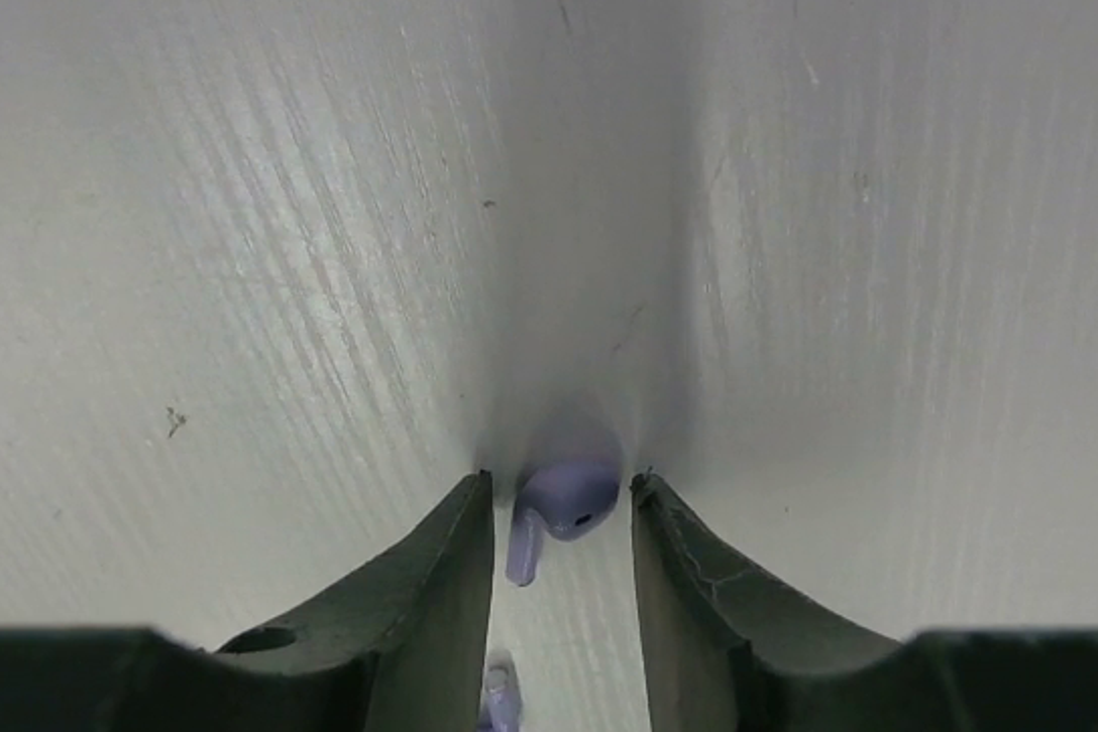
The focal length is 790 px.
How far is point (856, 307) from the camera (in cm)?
13.5
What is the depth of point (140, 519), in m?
0.153
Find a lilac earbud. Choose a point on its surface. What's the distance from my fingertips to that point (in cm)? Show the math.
Where the fingertips would meet: pixel (563, 489), depth ≈ 14.9 cm
Lilac earbud: pixel (566, 499), depth ≈ 14.7 cm
Ahead = object depth − fingertip depth = 14.7 − 14.9 = -0.2 cm
Right of the fingertips ≈ 0.1 cm
Down from the fingertips ≈ 0.2 cm
Distance = √(ahead² + right² + down²) = √((-0.2)² + 0.1² + 0.2²) = 0.3 cm
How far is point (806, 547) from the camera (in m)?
0.163
